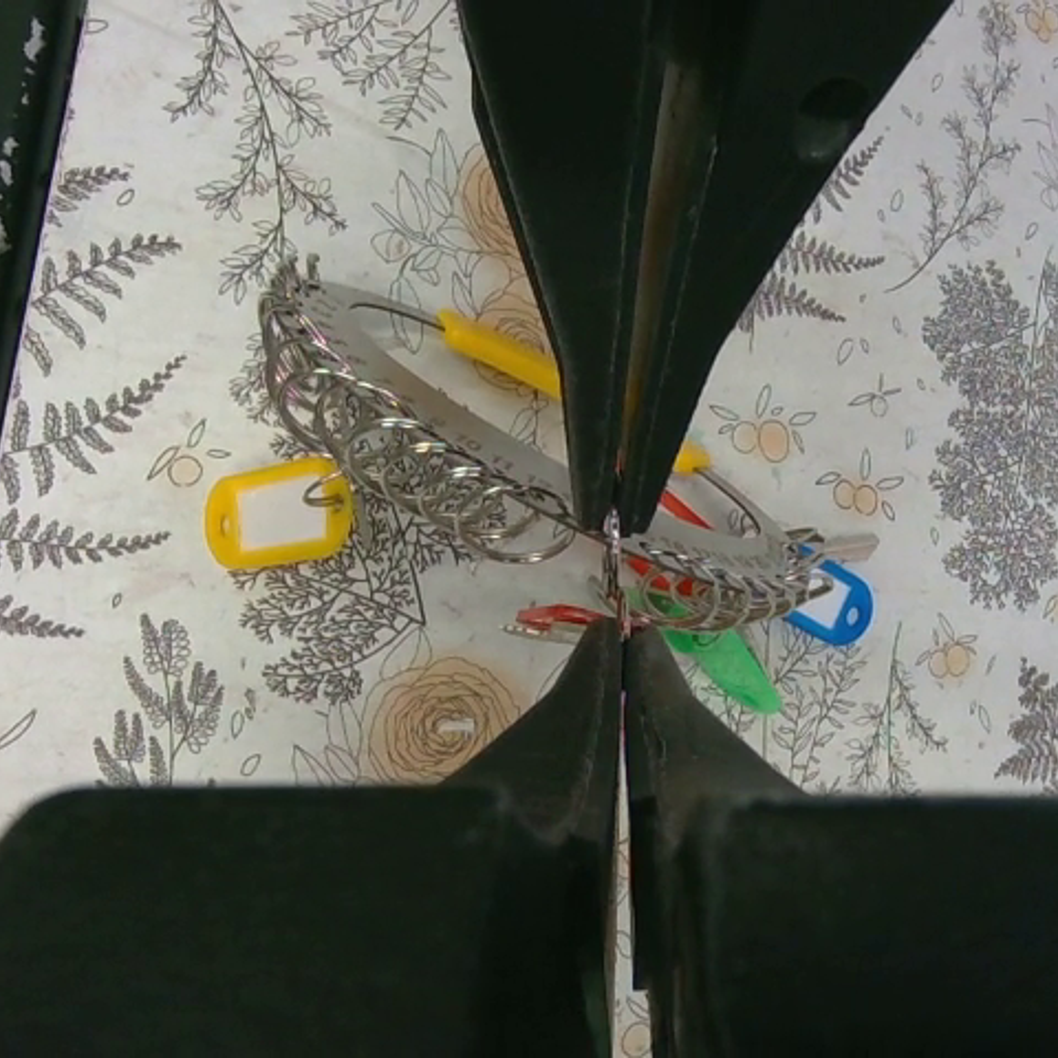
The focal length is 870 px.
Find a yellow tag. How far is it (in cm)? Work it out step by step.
Location: (276, 516)
Opposite edges: (206, 526), (350, 502)
Span in the image = √((350 − 206)² + (526 − 502)²) = 146 px
Physical span ≈ 3.4 cm
Distance from the camera = focal length × physical span ÷ span in the image = 870 × 3.4 ÷ 146 = 20.3 cm
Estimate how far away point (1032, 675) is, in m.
0.288
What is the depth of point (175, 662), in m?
0.199
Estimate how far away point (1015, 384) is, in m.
0.298
